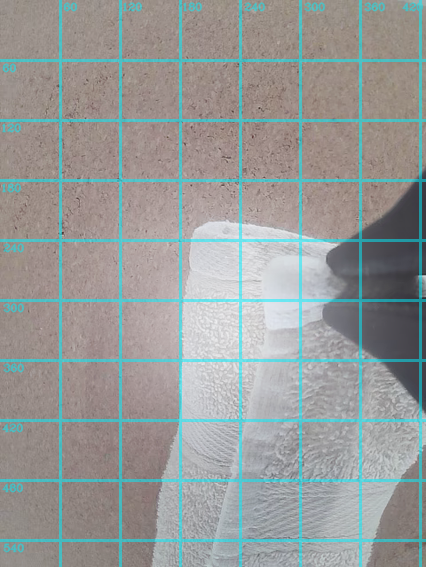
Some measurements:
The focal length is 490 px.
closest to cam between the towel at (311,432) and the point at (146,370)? Should be the towel at (311,432).
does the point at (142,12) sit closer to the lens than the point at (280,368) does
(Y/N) N
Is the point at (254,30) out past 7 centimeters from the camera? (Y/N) Y
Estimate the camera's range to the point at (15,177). The camera is 20.7 centimeters from the point at (15,177).
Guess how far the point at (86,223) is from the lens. It's 20.4 centimeters away.
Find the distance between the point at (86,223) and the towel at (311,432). That's roughly 14.2 centimeters.
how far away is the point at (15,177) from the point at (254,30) Best guess: 12.8 centimeters.
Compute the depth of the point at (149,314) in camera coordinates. 20.5 centimeters from the camera.
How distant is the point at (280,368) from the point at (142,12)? About 17.4 centimeters.
